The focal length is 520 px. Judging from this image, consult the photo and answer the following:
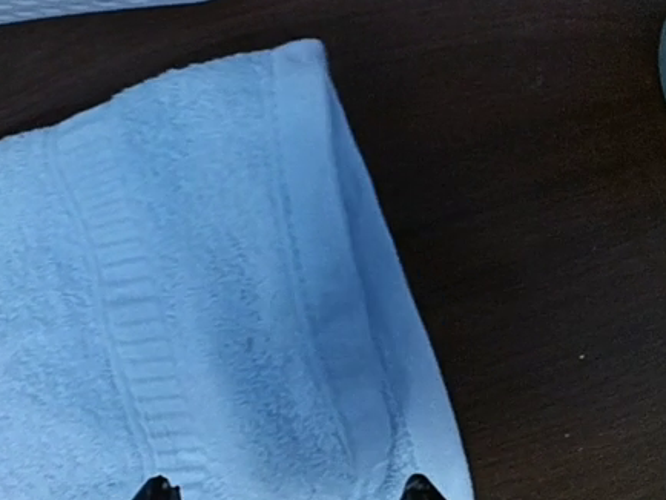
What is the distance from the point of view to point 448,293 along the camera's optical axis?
0.148 metres

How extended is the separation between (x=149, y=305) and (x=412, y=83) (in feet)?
0.334

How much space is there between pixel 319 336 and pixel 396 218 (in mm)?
42

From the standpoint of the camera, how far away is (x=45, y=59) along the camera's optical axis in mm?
156

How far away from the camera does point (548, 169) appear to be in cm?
14.8

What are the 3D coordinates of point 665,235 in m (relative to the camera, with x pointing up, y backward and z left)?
(0.003, -0.146, -0.108)

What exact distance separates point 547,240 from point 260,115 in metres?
0.090

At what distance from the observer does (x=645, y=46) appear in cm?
14.8

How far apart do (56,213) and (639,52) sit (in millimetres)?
199

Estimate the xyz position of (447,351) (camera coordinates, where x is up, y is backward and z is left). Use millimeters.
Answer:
(-30, -147, -33)

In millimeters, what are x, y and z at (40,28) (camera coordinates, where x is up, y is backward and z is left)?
(81, -157, 106)

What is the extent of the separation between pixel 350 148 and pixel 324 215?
0.79 inches

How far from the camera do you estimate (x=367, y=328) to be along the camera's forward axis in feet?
0.425

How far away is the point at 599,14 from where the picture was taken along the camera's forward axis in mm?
149

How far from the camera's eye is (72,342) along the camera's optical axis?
0.148 m

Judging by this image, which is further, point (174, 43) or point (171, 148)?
point (174, 43)

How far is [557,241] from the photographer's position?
14.7 cm

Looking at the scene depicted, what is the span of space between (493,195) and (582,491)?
10.0 cm

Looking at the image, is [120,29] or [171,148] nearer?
[171,148]

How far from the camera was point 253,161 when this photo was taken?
0.418 feet
